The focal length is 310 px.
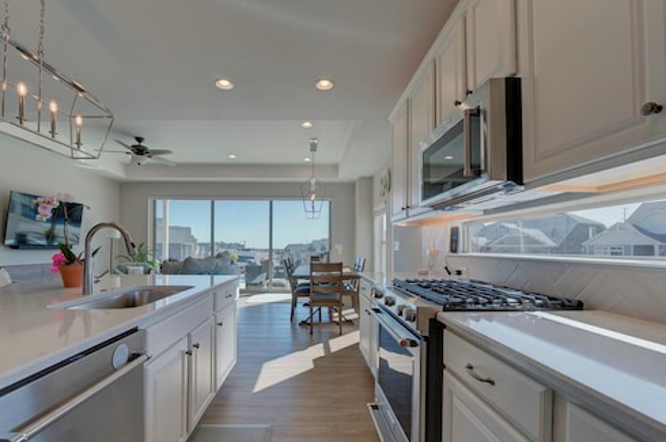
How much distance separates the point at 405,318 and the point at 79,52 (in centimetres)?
266

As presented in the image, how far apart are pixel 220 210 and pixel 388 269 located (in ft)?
14.7

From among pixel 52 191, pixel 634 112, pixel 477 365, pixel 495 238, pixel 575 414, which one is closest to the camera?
pixel 575 414

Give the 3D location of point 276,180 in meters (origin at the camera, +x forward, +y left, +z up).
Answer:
(7.04, 1.30, 0.87)

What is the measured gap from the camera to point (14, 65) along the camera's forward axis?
7.33 feet

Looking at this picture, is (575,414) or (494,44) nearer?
(575,414)

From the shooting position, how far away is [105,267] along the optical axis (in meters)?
6.56

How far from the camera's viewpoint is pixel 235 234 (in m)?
7.48

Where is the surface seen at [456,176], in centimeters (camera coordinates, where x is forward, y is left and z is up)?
(154, -57, 20)

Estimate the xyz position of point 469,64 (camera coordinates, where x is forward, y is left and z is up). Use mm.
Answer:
(1528, -608, 698)

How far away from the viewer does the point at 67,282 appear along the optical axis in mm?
1766

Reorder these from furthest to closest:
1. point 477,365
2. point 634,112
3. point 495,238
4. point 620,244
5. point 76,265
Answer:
point 495,238 > point 76,265 > point 620,244 > point 477,365 > point 634,112

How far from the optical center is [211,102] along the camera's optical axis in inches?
111

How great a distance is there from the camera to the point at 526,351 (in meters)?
0.80

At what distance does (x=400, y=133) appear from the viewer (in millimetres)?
2512

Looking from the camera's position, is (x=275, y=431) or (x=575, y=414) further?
(x=275, y=431)

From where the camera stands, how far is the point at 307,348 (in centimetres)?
354

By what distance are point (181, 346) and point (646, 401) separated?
1.67 meters

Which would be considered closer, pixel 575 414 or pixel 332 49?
pixel 575 414

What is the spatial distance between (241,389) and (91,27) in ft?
8.87

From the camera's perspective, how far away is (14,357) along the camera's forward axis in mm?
666

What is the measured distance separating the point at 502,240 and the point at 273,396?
6.61 ft

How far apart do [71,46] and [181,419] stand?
2.41m
